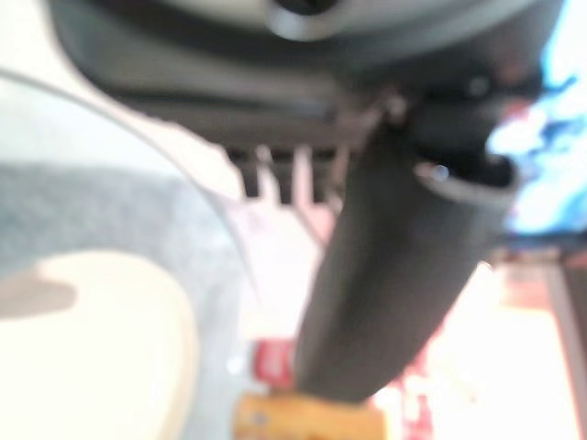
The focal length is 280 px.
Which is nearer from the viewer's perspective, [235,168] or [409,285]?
[409,285]

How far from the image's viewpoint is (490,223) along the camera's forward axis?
0.183 feet

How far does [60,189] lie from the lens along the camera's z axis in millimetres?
186

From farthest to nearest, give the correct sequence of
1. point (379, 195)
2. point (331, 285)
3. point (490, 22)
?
1. point (331, 285)
2. point (379, 195)
3. point (490, 22)

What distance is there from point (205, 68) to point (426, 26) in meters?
0.04

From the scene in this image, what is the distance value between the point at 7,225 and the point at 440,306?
0.756 feet

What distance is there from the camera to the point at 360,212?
2.66 inches

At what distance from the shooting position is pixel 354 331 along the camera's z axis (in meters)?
0.09

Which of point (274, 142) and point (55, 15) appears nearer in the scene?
point (55, 15)

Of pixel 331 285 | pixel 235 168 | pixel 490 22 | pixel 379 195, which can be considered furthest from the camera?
pixel 235 168

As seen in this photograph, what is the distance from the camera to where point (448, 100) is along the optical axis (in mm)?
52

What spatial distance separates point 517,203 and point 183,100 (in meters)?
0.07

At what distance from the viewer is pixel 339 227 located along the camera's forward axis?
0.08 meters

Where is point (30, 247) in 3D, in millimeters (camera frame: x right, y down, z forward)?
(-170, 10, 169)

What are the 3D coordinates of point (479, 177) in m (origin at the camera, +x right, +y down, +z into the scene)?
(0.038, -0.012, 0.062)

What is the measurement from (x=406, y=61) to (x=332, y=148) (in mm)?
37

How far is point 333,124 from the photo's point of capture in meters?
0.06

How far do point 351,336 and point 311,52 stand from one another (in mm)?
85

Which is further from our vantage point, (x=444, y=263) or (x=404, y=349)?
(x=404, y=349)

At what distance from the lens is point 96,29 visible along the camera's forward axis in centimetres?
4.2

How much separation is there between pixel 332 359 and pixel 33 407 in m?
0.18

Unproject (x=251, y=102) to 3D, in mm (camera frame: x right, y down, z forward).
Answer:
(-11, -24, 53)

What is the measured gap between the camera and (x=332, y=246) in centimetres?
8.4
